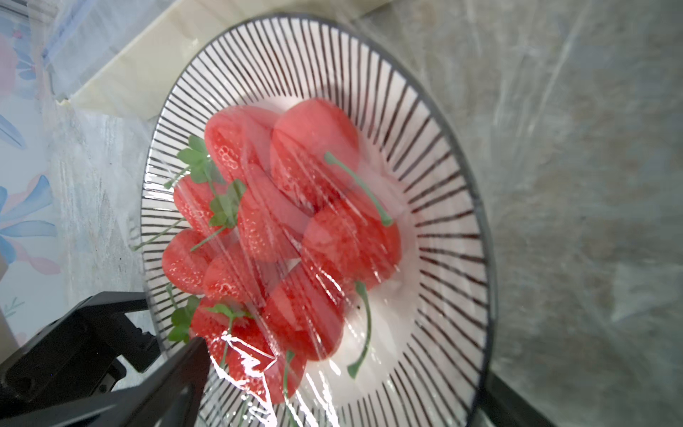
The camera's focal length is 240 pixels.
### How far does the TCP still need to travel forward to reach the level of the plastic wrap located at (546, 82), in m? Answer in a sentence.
In the pointing direction, the distance still to close between the jaws and the plastic wrap located at (546, 82) is 0.037 metres.

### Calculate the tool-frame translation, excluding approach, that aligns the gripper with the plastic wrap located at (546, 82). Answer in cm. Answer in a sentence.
In gripper coordinates, pointing the fingers straight at the plastic wrap located at (546, 82) calls for a shift of 8.0 centimetres right and 8.9 centimetres up.

